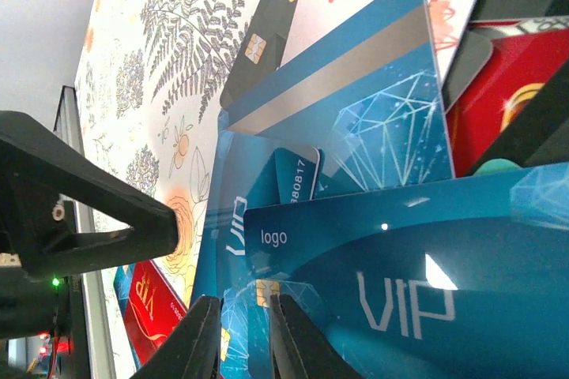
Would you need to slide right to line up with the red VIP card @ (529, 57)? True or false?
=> True
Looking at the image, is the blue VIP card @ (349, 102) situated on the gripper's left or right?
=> My answer: right.
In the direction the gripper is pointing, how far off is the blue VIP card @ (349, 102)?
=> Around 17 millimeters forward.
